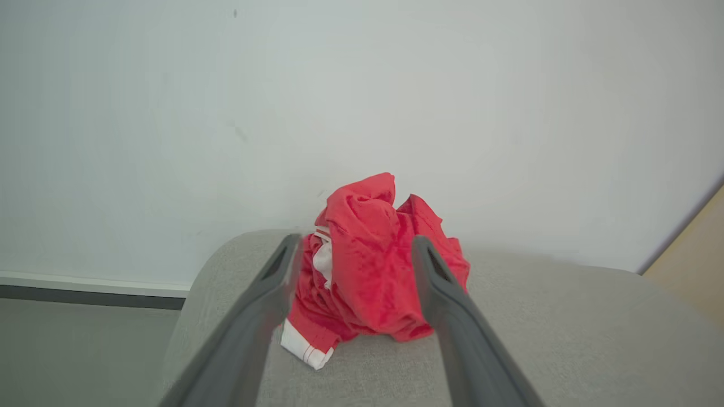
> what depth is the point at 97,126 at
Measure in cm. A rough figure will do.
41 centimetres.
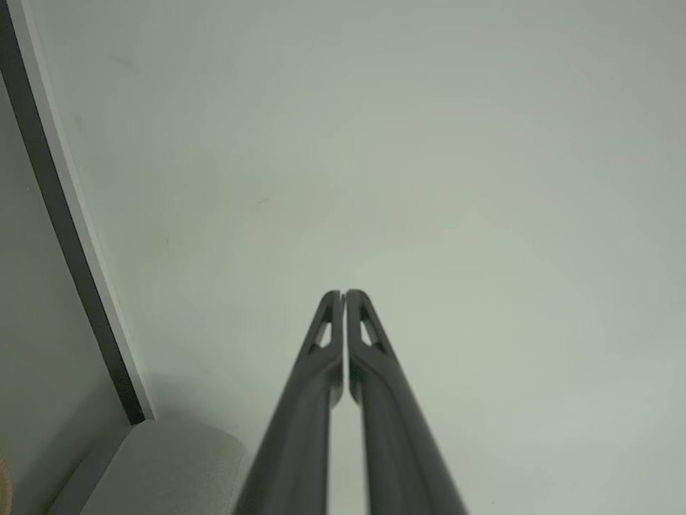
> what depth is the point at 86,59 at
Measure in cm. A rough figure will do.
50 centimetres.
